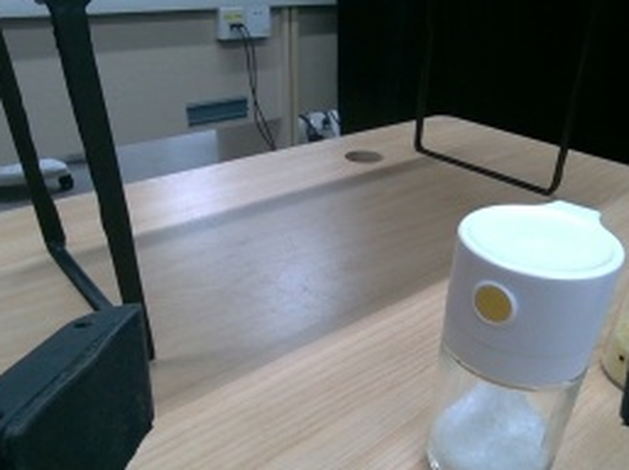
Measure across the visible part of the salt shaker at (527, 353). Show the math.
Real size ≈ 6.9 cm
Edges: (442, 340), (591, 364)
Apparent size = √((591 - 442)² + (364 - 340)²) = 151 px
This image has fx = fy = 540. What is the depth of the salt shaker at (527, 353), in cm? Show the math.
Depth = focal length × real size / apparent size = 540 × 6.9 / 151 = 24.7 cm
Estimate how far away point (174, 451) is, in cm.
32.7
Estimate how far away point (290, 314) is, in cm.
45.7
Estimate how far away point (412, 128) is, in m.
0.98
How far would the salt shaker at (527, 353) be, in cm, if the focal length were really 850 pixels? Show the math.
Depth = focal length × real size / apparent size = 850 × 6.9 / 151 = 38.8 cm
